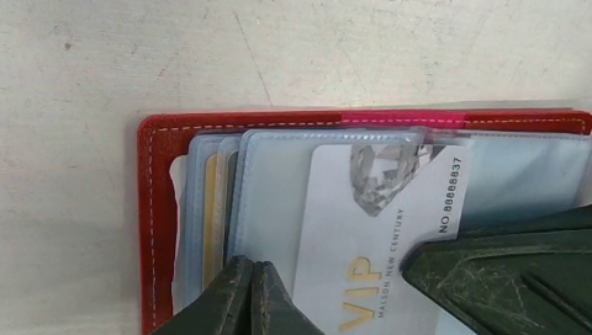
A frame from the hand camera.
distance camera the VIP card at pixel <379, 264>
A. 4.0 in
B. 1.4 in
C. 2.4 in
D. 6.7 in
D
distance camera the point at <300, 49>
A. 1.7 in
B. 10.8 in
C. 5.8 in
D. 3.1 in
C
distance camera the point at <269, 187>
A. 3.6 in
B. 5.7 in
B
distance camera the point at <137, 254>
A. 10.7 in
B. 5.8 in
B
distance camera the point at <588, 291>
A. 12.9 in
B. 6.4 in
B
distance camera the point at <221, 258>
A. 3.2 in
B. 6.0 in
B
